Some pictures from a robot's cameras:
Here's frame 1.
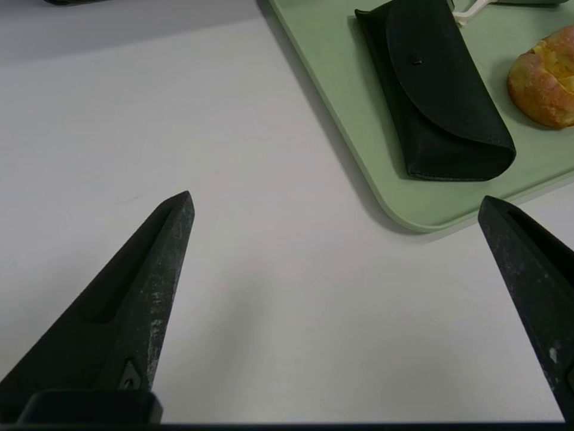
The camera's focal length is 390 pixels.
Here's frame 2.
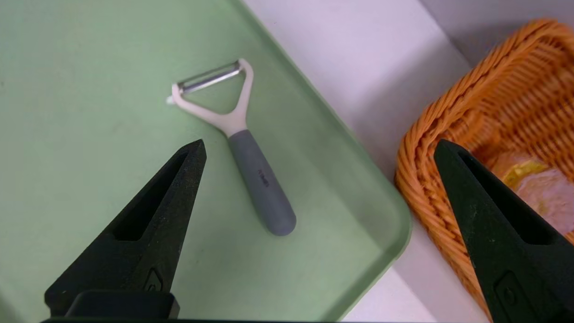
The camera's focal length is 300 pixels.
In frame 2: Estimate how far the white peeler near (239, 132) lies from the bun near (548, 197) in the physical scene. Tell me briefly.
The distance separating the bun near (548, 197) and the white peeler near (239, 132) is roughly 23.5 cm.
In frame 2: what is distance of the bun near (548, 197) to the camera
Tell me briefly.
The distance from the camera to the bun near (548, 197) is 21.7 cm.
